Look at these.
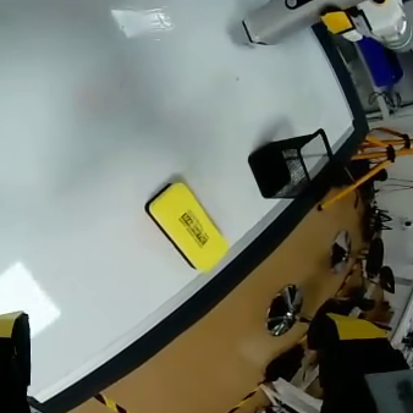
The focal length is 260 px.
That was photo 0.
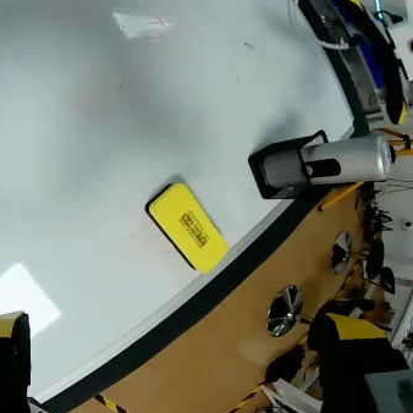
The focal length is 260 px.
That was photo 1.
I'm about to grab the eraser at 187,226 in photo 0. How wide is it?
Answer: 5.4 centimeters
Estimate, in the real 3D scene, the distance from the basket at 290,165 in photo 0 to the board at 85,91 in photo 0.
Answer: 27.2 centimeters
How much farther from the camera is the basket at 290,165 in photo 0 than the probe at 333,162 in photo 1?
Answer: 7.0 centimeters
